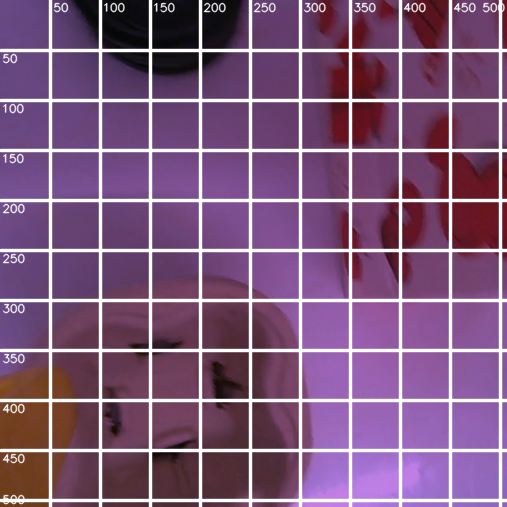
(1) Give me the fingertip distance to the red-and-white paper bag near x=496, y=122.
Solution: Roughly 12.3 cm
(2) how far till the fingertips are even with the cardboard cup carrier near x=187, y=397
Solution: Roughly 9.5 cm
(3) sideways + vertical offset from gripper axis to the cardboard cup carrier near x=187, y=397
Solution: 5.3 cm to the left; 10.3 cm down
